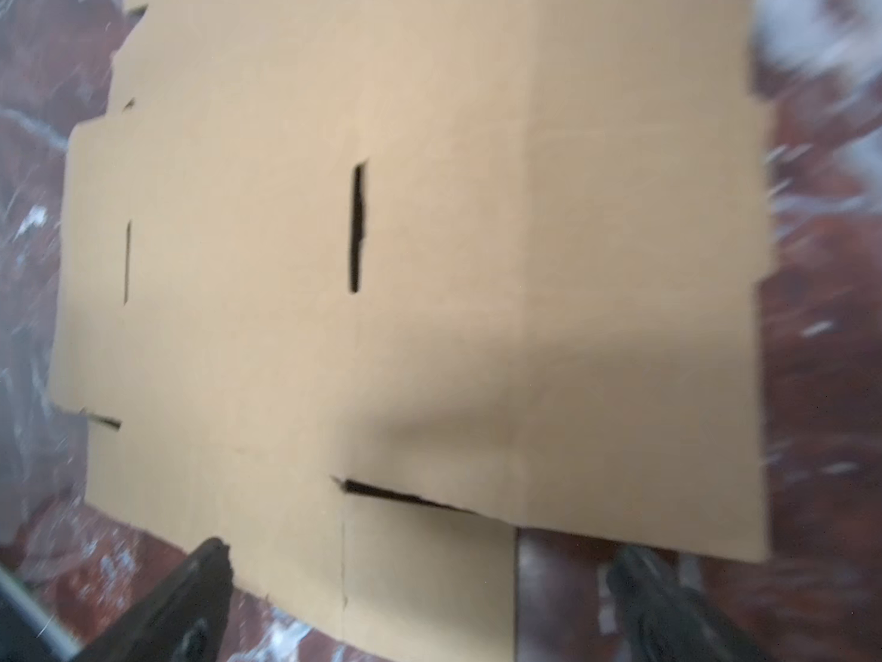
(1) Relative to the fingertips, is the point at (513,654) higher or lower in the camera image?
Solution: In the camera image, the point at (513,654) appears lower than the fingertips.
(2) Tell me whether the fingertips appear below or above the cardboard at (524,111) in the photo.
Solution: The fingertips appear below the cardboard at (524,111) in the photo.
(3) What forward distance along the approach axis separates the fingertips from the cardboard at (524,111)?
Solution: 6.1cm or so.
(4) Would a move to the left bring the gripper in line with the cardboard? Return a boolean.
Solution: False
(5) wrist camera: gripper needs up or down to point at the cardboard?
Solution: Up, as the camera sees it.
